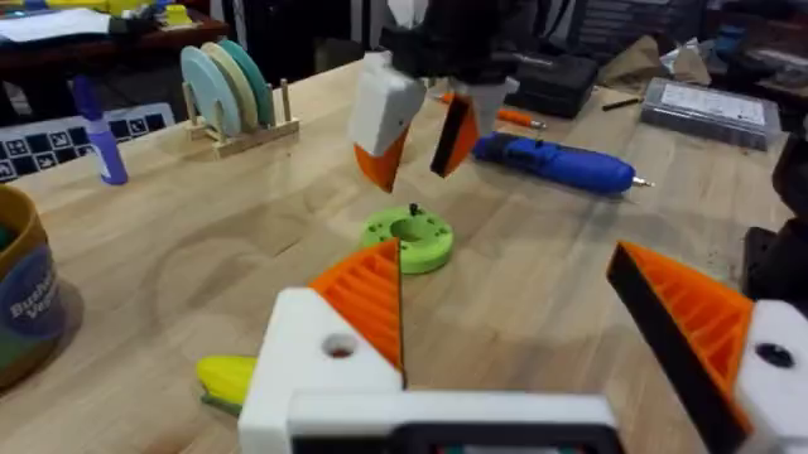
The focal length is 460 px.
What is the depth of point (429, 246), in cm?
43.2
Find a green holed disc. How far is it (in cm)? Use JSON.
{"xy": [422, 231], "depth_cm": 46.1}
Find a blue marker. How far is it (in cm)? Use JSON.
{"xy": [102, 139], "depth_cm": 49.6}
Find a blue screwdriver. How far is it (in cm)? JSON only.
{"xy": [590, 170], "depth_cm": 54.7}
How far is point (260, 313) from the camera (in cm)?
37.9
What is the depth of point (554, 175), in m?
0.572
